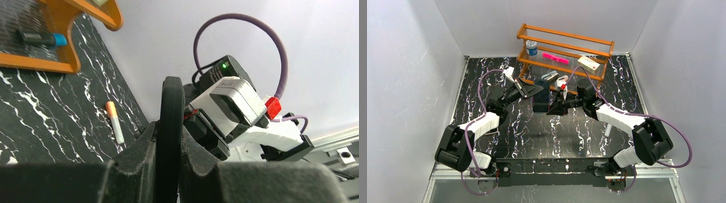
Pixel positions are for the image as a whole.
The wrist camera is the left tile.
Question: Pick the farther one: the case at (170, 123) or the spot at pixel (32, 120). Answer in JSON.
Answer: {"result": "spot at pixel (32, 120)"}

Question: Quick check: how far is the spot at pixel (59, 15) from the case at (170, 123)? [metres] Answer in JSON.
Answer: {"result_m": 0.462}

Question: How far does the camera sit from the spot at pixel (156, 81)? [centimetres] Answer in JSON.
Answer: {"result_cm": 76.2}

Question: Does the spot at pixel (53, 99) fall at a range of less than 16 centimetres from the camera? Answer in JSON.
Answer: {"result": false}

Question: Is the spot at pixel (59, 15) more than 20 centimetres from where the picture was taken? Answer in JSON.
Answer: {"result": true}

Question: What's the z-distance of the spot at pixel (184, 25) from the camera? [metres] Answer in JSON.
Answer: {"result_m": 0.685}

